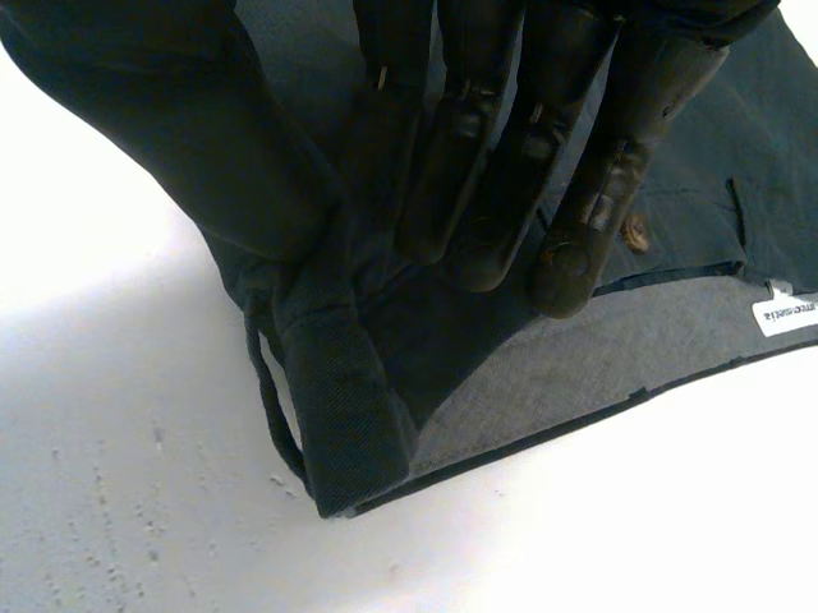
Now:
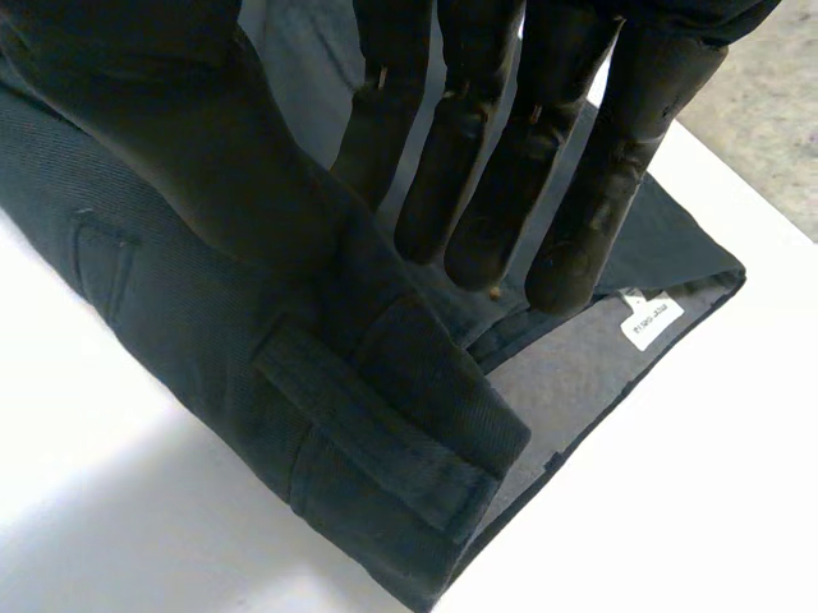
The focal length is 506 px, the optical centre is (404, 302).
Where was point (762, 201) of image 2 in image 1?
out of view
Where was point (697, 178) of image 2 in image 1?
out of view
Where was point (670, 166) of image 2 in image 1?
out of view
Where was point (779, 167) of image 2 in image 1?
out of view
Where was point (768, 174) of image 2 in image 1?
out of view
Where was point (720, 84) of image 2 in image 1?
out of view
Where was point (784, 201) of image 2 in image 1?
out of view
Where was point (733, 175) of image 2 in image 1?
out of view
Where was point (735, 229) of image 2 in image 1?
out of view
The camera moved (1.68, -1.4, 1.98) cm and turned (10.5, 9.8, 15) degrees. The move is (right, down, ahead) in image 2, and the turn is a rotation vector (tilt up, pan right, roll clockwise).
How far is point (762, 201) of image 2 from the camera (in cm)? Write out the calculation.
Match in image 1: out of view, so can't triangulate
Estimated depth: about 59.6 cm
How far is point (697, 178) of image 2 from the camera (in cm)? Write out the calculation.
Match in image 1: out of view, so can't triangulate
Estimated depth: about 54.9 cm
